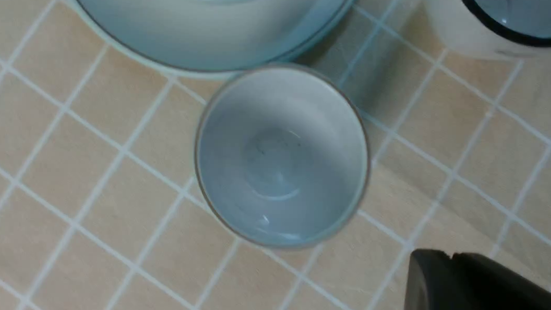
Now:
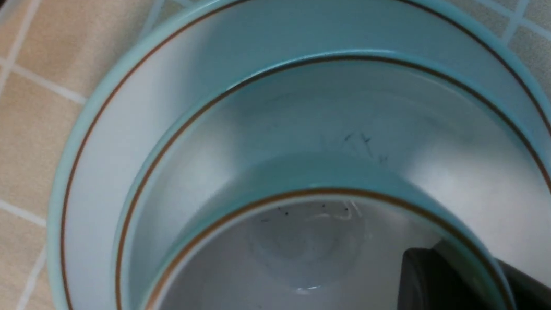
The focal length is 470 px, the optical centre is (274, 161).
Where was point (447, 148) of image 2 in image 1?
out of view
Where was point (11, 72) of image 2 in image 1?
out of view
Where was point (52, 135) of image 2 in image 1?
out of view
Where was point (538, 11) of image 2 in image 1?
out of view
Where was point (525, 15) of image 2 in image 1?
out of view
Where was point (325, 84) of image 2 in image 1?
out of view
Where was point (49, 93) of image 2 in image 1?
out of view
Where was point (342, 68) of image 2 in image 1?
out of view
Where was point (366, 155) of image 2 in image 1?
out of view
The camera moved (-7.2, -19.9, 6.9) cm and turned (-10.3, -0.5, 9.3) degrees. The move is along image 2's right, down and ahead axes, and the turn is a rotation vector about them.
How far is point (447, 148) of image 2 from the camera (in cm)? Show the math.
In image 1: out of view, so can't triangulate
Estimated depth ≈ 16.4 cm
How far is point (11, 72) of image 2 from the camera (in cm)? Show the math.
In image 1: out of view, so can't triangulate
Estimated depth ≈ 16.4 cm
